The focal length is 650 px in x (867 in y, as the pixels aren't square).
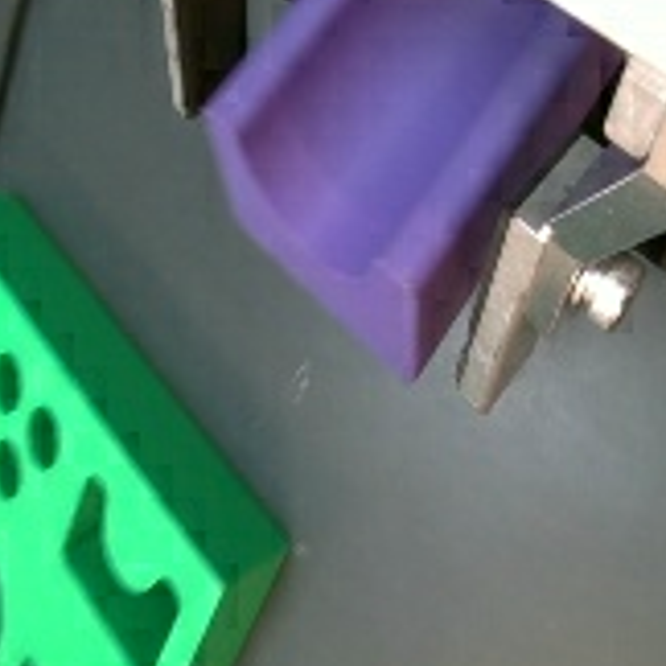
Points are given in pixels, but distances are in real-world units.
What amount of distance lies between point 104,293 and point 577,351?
0.231 meters

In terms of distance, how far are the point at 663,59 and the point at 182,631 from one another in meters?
0.230

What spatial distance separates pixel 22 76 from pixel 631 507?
0.345m

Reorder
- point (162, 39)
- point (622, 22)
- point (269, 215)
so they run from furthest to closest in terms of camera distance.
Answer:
point (162, 39) → point (269, 215) → point (622, 22)

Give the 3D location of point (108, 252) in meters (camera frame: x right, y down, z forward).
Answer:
(-0.117, -0.031, 0.329)

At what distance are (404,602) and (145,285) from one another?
0.168m

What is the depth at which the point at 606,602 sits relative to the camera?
0.224 meters

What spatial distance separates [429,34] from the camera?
16.4 cm

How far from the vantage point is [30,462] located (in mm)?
290

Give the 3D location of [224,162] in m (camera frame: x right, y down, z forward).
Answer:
(-0.026, -0.030, 0.151)

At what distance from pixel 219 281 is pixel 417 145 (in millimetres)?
160

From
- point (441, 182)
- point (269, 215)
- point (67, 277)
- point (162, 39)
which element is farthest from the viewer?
point (67, 277)

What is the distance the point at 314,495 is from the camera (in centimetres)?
27.7

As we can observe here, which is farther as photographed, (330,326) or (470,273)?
(330,326)

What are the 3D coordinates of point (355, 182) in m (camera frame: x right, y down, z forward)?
(0.005, -0.027, 0.153)

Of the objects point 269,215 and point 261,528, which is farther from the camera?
point 261,528

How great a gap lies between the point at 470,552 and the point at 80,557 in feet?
0.568

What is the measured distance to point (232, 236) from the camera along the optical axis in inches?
11.49

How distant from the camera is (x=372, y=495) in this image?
0.264 meters

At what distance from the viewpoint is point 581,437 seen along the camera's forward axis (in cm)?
22.6

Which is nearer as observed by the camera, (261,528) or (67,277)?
(261,528)

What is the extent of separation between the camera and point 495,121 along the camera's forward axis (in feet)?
0.437

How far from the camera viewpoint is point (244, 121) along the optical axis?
0.141 m
